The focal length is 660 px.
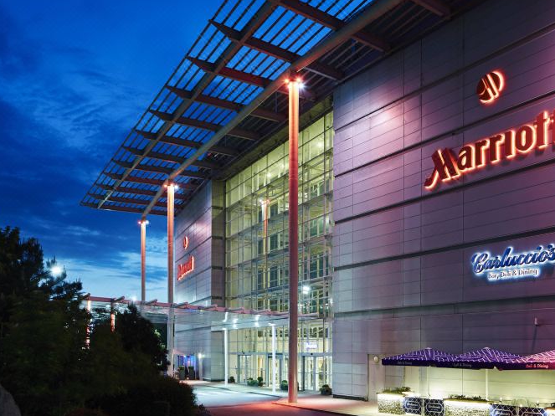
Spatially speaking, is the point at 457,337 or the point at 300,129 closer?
the point at 457,337

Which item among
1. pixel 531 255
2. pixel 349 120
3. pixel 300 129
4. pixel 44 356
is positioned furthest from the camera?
pixel 300 129

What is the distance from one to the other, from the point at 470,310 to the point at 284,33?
52.7 feet

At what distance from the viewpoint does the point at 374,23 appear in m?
31.2

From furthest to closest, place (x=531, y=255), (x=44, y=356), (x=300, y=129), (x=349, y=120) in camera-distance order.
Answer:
(x=300, y=129) > (x=349, y=120) > (x=531, y=255) > (x=44, y=356)

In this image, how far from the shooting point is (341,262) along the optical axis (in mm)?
34883

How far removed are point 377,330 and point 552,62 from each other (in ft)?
48.8

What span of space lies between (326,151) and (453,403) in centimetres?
1995

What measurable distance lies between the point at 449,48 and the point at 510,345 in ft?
42.4

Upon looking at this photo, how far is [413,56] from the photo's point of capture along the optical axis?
30418 millimetres

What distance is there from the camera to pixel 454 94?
27.7m

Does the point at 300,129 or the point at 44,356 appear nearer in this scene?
the point at 44,356

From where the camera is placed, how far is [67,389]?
1629cm

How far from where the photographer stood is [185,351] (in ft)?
208

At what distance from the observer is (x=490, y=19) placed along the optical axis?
85.7 feet

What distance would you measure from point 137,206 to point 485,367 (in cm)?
4913

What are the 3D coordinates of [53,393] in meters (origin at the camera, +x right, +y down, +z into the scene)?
(-5.30, 4.40, 16.17)

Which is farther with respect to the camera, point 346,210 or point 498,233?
point 346,210

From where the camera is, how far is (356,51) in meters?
33.7

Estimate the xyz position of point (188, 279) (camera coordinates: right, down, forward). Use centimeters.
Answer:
(-853, 694, 6455)

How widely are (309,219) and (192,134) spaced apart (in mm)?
11645

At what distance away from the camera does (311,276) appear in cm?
4097

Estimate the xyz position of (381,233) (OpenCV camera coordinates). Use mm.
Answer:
(5044, 1261, 31693)
